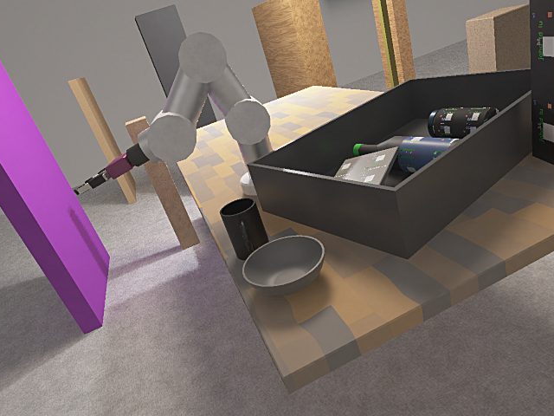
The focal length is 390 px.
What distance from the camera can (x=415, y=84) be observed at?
1131 mm

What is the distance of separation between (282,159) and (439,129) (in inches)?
15.08

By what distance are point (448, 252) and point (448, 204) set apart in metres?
0.094

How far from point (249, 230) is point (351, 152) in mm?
453

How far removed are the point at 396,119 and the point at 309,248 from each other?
0.634 metres

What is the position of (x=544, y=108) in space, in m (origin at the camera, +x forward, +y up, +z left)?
(0.708, 0.178, -0.481)

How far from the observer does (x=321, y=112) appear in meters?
1.615

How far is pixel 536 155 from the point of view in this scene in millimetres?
768

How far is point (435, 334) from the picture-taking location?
1.332 meters

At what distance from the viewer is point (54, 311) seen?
2.240 meters

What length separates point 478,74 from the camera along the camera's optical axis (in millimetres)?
982

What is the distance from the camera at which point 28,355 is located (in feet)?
6.321

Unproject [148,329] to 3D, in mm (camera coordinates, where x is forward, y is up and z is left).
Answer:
(1829, -565, 597)

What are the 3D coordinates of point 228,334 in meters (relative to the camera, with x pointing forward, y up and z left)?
(1.635, -0.527, 0.199)

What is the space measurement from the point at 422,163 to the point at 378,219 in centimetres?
25.2

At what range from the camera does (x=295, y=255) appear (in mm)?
682

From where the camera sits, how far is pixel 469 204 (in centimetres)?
68.9
